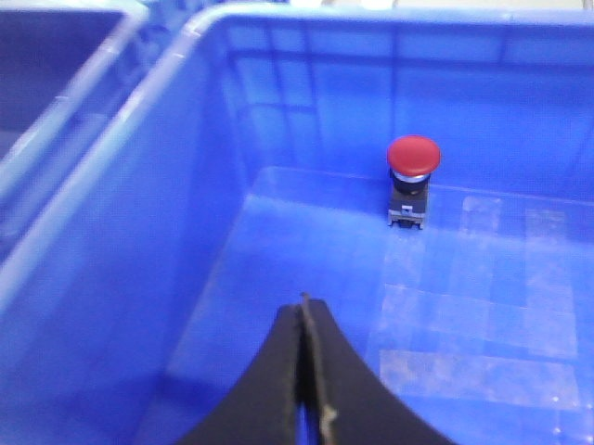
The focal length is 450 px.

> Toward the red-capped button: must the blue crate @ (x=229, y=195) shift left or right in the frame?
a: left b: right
b
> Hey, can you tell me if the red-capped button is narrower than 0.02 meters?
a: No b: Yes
a
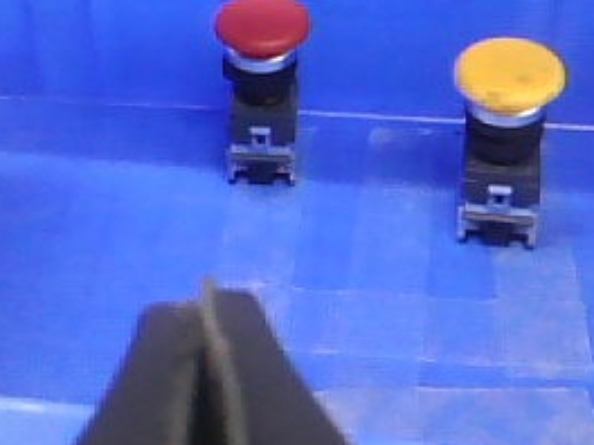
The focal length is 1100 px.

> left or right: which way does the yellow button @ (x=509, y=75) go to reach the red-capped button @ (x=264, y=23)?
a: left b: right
a
